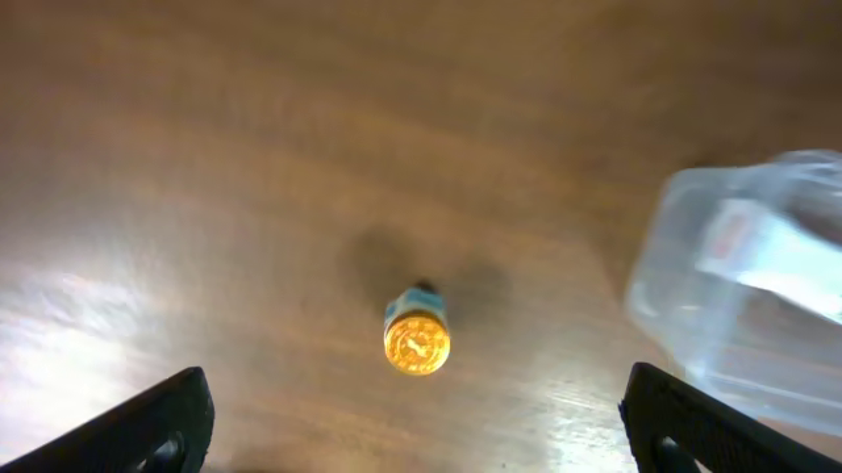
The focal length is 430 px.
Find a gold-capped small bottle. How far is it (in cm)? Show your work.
Position in the image: (416, 339)
Endpoints: (386, 328), (446, 328)
Apparent span = 446 - 386 = 60 px
True span: about 3.6 cm
Depth = focal length * true span / apparent span = 430 * 3.6 / 60 = 25.8 cm
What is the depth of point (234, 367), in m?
0.31
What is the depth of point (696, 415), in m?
0.07
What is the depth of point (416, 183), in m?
0.29
